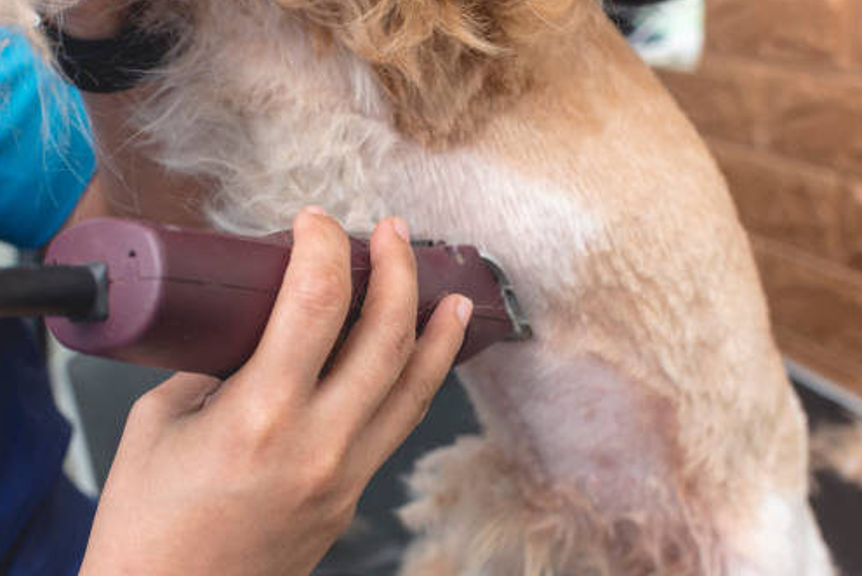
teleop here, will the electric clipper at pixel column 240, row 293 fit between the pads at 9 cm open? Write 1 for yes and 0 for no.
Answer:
1
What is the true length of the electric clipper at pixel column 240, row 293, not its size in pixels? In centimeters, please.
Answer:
In the real world, the longest dimension of the electric clipper at pixel column 240, row 293 is about 17.5 cm.
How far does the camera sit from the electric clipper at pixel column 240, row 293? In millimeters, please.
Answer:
Looking through the camera, the electric clipper at pixel column 240, row 293 is about 523 mm away.
